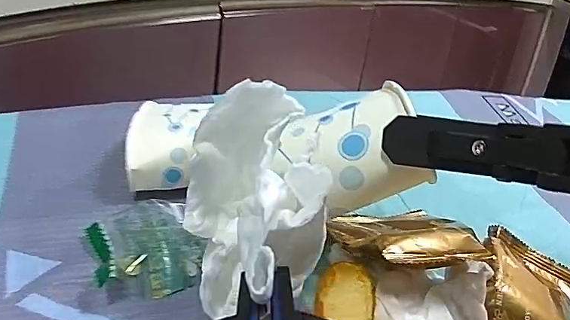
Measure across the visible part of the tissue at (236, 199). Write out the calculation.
Real span ≈ 4.2 cm
Edge pixels: (186, 196), (324, 206)
Apparent span = √((324 − 186)² + (206 − 196)²) = 138 px
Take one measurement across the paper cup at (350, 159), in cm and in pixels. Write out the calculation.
Real span ≈ 4.3 cm
Edge pixels: (332, 108), (367, 205)
Apparent span = √((367 − 332)² + (205 − 108)²) = 103 px
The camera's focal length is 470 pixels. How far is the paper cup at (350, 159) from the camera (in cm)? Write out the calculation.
Depth = focal length × real span / apparent span = 470 × 4.3 / 103 = 19.6 cm
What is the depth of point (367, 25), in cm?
84.3
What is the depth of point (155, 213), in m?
0.252
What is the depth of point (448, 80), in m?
1.156
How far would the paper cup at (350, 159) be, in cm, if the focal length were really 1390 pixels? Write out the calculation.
Depth = focal length × real span / apparent span = 1390 × 4.3 / 103 = 58.0 cm
